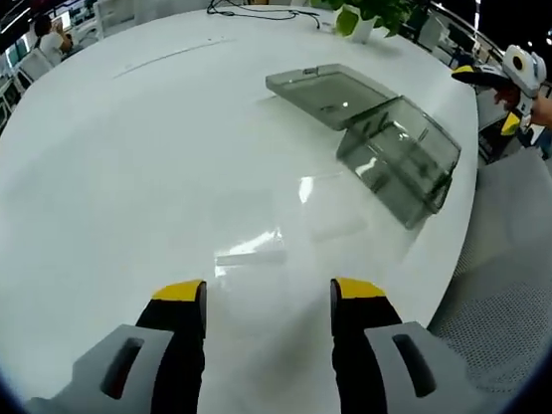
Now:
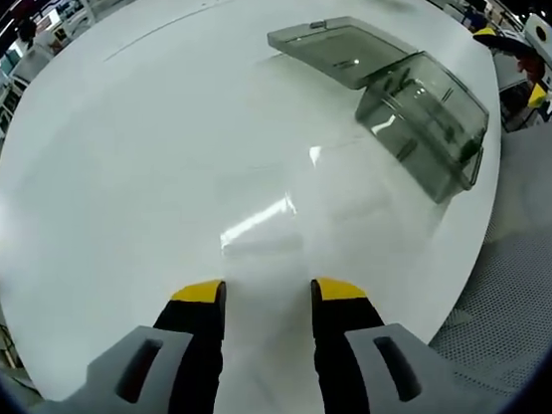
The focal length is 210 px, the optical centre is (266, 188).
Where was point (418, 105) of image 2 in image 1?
[395, 145]
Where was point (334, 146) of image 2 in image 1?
[317, 179]
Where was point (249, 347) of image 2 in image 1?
[235, 353]
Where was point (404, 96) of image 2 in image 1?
[383, 137]
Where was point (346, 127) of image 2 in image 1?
[328, 164]
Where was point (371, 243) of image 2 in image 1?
[347, 262]
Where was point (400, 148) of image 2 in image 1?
[374, 182]
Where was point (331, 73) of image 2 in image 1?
[318, 115]
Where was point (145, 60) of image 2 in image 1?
[152, 85]
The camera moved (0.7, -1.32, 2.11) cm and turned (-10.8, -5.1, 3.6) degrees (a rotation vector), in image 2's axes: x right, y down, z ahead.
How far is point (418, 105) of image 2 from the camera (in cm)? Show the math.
Match in image 1: (395, 145)
Lens distortion: too large to triangulate
Depth by eye: about 18.0 cm
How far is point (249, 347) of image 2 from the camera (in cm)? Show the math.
Match in image 1: (235, 353)
Lens distortion: too large to triangulate
Depth by eye: about 10.5 cm
